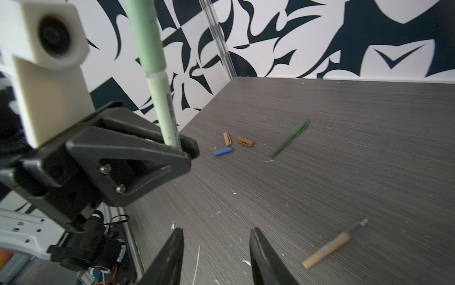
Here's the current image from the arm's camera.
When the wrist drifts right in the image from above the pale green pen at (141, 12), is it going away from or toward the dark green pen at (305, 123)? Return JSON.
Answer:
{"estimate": "toward"}
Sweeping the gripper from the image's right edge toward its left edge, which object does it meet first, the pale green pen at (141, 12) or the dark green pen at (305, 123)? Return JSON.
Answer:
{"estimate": "the dark green pen"}
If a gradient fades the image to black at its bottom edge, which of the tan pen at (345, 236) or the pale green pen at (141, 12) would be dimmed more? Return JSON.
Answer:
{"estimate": "the tan pen"}
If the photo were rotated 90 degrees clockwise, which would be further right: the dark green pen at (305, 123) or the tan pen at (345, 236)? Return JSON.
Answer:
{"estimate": "the dark green pen"}
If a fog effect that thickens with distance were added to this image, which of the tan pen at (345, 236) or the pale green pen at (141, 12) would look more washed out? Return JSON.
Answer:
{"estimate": "the tan pen"}
